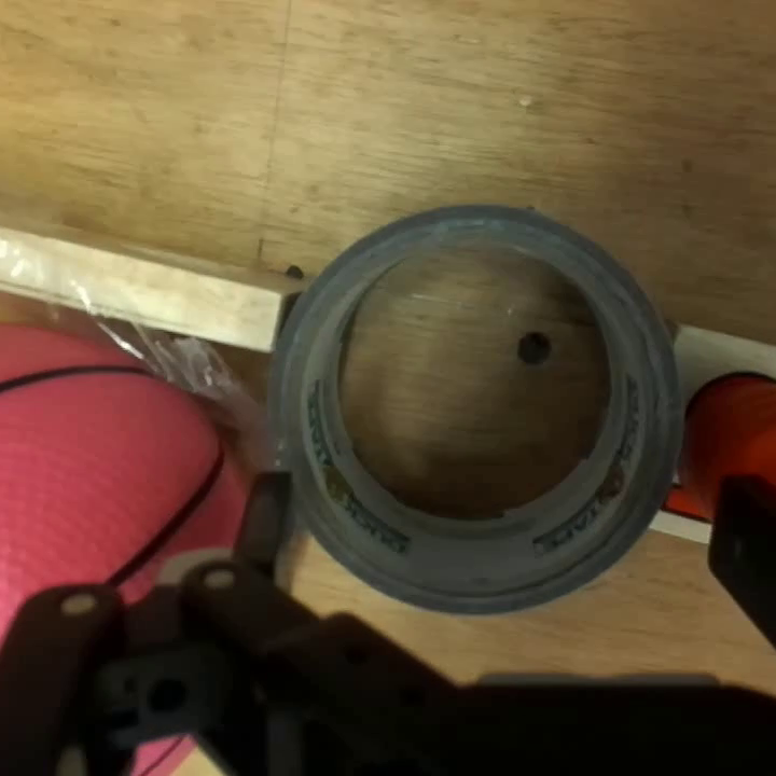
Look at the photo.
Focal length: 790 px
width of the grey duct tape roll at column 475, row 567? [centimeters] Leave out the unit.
8.8
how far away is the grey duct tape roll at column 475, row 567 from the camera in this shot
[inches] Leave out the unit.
7.5
